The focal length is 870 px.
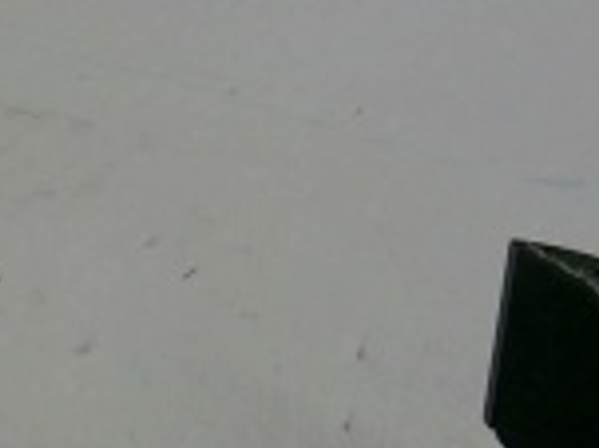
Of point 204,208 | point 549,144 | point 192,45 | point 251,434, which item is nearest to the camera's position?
point 251,434

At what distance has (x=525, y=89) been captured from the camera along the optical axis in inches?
10.84

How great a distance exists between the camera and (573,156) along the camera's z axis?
246mm

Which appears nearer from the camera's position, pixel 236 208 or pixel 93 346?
pixel 93 346

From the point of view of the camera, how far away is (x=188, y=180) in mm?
227

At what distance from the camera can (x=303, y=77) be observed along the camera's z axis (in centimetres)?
27.7

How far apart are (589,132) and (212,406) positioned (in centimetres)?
14.2

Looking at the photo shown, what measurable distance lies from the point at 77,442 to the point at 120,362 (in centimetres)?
2.2

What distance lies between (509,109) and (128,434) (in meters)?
0.157

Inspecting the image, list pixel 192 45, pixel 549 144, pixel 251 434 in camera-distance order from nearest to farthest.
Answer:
pixel 251 434 < pixel 549 144 < pixel 192 45

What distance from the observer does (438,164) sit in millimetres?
240

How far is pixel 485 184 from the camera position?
0.234 metres

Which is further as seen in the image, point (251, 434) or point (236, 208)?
point (236, 208)

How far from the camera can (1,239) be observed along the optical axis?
0.660 feet

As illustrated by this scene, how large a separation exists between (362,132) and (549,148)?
47 mm

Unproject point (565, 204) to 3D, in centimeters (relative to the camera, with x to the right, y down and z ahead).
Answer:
(6.1, -0.4, 22.8)

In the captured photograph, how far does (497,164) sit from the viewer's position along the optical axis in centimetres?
24.1

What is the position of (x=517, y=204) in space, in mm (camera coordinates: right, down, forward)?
(50, -4, 227)

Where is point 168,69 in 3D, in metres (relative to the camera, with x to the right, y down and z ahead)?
(-0.042, -0.050, 0.278)

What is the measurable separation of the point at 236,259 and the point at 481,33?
146 mm

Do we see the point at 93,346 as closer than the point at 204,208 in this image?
Yes

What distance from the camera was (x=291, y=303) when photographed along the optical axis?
191 mm

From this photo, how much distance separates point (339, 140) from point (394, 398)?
95 mm
